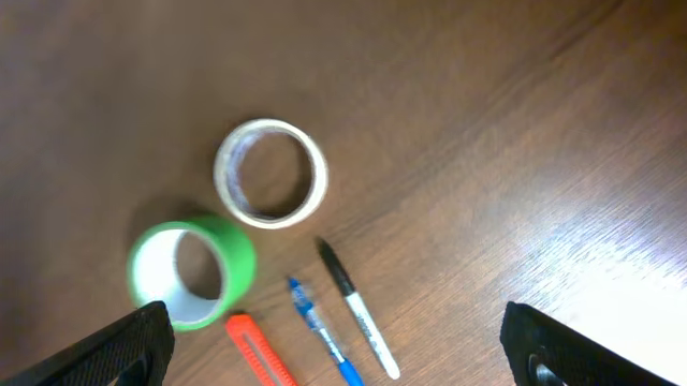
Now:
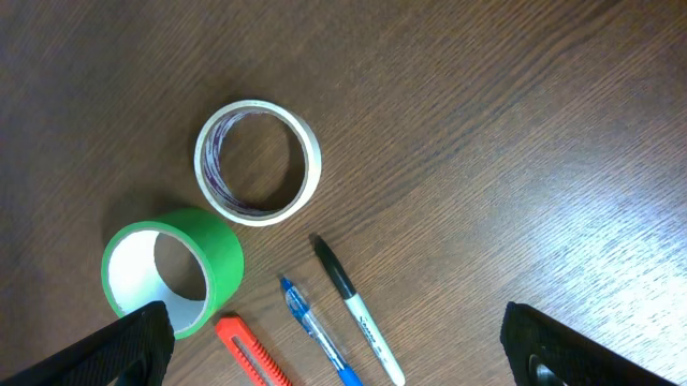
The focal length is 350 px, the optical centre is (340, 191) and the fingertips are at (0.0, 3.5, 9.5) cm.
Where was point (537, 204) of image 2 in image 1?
[512, 211]
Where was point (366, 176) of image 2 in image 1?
[365, 187]
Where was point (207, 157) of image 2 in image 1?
[226, 168]
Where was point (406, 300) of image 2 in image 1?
[400, 298]
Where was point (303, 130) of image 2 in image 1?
[312, 147]
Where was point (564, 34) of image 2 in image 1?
[529, 71]
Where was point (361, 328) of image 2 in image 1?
[359, 324]
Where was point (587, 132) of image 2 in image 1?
[551, 151]
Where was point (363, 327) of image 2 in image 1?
[361, 322]
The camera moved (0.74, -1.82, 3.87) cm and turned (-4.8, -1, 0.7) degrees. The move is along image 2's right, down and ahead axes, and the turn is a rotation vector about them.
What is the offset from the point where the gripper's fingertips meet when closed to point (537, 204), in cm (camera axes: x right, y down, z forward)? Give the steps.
Same point in image 1: (512, 211)
Lens distortion: small
Without the rotation = (512, 211) rotated by (4.8, 1, -0.7) degrees = (520, 180)
Disparity in y = 180 - 204 = -24 px
Pixels from centre = 180 - 191 = -11 px
Depth = (focal length * move down - pixels from centre * move ahead) / disparity = (350 * (-1.82) - (-11) * 3.87) / (-24) = (-637 - (-42.57)) / (-24) = -594.43 / (-24) = 24.8 cm
Right of the camera = (x - centre x) * depth / focal length = (537 - 340) * 24.8 / 350 = 14.0 cm
Down from the camera = (y - centre y) * depth / focal length = (204 - 191) * 24.8 / 350 = 0.9 cm
From the fingertips = (right, down, depth) - fingertips = (14.0, 0.9, 24.8) - (0.0, 3.5, 9.5) = (14.0, -2.6, 15.3) cm
Is that point where the fingertips would close? no
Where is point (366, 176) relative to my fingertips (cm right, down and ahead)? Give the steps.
Same point in image 1: (365, 187)
Lens distortion: small
Without the rotation = (365, 187) rotated by (4.8, 1, -0.7) degrees = (371, 157)
Disparity in y = 157 - 176 = -19 px
Pixels from centre = 157 - 191 = -34 px
Depth = (focal length * move down - pixels from centre * move ahead) / disparity = (350 * (-1.82) - (-34) * 3.87) / (-19) = (-637 - (-131.58)) / (-19) = -505.42 / (-19) = 26.6 cm
Right of the camera = (x - centre x) * depth / focal length = (366 - 340) * 26.6 / 350 = 2.0 cm
Down from the camera = (y - centre y) * depth / focal length = (176 - 191) * 26.6 / 350 = -1.1 cm
From the fingertips = (right, down, depth) - fingertips = (2.0, -1.1, 26.6) - (0.0, 3.5, 9.5) = (2.0, -4.6, 17.1) cm
Is that point where the fingertips would close? no
